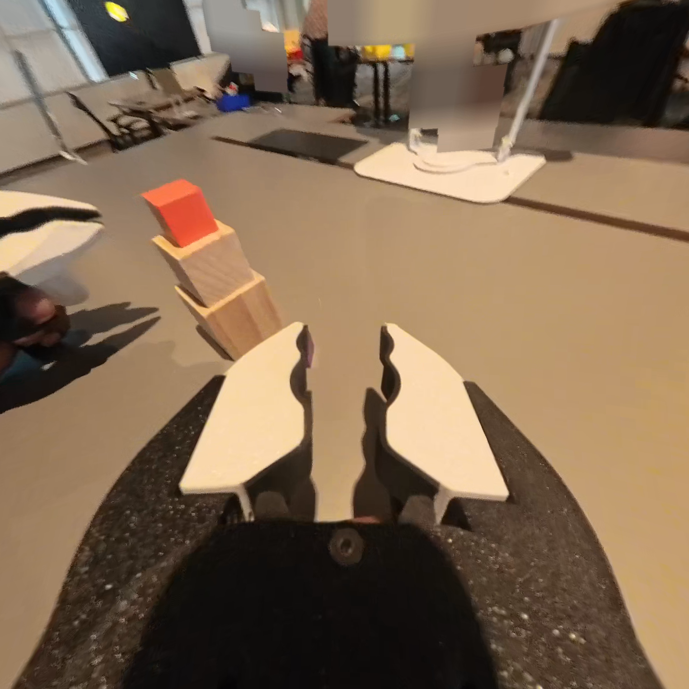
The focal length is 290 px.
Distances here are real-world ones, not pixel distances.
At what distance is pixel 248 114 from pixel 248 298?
81.6cm

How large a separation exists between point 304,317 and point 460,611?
0.732 feet

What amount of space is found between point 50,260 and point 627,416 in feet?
1.17

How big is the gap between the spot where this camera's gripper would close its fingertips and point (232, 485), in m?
0.09

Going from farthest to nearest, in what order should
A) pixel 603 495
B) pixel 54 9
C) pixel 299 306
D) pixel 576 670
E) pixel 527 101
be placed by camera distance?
pixel 54 9, pixel 527 101, pixel 299 306, pixel 603 495, pixel 576 670

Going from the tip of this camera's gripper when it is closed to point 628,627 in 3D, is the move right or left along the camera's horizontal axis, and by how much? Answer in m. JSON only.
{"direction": "right", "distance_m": 0.044}

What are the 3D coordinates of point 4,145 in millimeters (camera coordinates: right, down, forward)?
(-4960, -2894, 4212)

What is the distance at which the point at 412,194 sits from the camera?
0.37 metres

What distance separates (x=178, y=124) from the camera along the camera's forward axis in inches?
122.07

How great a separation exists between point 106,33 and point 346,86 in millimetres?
3881

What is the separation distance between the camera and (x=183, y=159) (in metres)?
0.57

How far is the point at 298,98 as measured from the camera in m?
4.49

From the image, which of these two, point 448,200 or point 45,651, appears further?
point 448,200

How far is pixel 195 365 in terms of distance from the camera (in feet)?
0.75

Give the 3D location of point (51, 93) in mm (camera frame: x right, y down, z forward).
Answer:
(-4473, -3833, 4408)

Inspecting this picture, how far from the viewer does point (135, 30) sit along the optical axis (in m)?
4.03

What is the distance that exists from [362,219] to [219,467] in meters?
0.34

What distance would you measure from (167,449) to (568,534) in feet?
0.28

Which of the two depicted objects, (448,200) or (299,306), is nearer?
(299,306)

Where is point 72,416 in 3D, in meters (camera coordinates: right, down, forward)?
(-0.199, 0.053, 0.212)

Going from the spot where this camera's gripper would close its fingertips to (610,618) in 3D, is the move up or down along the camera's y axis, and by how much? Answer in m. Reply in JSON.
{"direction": "down", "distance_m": 0.053}

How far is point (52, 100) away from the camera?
436.2cm

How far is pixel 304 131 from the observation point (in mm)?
604

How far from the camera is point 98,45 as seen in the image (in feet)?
12.79

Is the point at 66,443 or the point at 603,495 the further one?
the point at 66,443

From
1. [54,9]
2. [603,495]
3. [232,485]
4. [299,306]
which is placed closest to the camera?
[232,485]

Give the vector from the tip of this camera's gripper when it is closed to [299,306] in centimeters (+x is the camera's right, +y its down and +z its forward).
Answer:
(-4.0, -2.4, 11.8)
